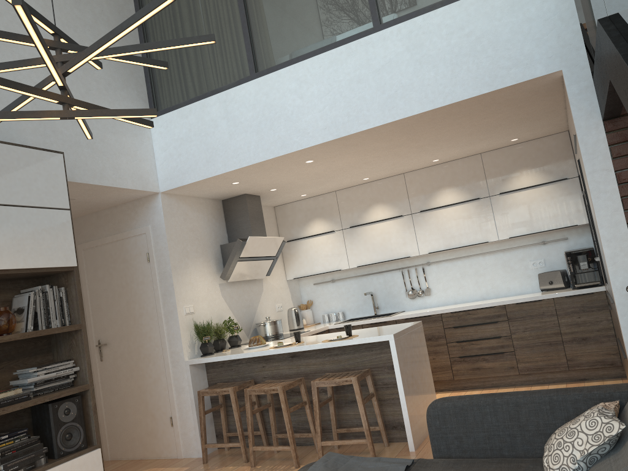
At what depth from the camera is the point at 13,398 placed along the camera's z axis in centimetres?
311

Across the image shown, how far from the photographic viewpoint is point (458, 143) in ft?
16.9

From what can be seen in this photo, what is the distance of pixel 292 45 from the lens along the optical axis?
449 centimetres

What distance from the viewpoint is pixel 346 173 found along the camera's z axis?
5610mm

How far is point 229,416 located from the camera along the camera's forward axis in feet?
16.1

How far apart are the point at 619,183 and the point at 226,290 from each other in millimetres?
3712

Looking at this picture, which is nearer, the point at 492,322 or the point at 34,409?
the point at 34,409

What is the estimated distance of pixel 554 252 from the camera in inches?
226

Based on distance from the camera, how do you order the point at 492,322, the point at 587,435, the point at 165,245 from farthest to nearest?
the point at 492,322, the point at 165,245, the point at 587,435

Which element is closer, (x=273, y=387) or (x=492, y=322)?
(x=273, y=387)

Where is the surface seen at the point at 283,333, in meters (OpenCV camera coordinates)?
(-0.35, 1.12, 6.25)

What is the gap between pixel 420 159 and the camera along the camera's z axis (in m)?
5.58

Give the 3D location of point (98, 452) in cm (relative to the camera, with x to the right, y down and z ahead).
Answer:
(-138, 139, 349)

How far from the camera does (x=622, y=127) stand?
11.1 feet

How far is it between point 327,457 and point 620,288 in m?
2.13

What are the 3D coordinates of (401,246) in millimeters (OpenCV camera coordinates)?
(988, 121, 6150)

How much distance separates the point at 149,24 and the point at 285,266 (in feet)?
10.3

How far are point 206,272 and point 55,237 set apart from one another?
2014 mm

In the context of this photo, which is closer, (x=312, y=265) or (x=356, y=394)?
(x=356, y=394)

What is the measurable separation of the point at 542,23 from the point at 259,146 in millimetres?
2285

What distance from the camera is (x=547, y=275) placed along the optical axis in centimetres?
560

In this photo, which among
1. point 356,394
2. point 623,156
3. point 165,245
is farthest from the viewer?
point 165,245

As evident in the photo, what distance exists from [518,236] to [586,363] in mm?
1365
